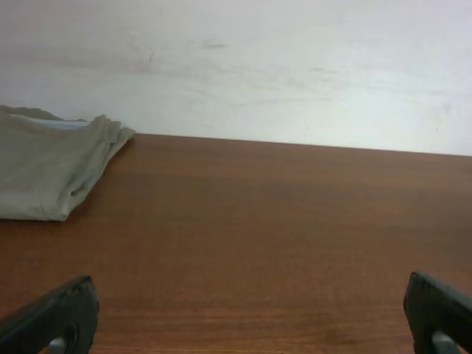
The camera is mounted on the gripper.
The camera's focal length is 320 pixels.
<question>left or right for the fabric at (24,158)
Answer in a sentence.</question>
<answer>To grasp the fabric at (24,158), the jaws have to slide left.</answer>
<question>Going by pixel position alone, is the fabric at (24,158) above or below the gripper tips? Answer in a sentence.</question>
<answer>In the image, the fabric at (24,158) is above the gripper tips.</answer>
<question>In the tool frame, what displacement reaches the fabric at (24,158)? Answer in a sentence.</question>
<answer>Move 12.0 inches to the left, 3.5 inches down and 12.4 inches forward.</answer>
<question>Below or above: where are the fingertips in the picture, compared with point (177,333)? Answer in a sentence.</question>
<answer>In the picture, the fingertips are above point (177,333).</answer>
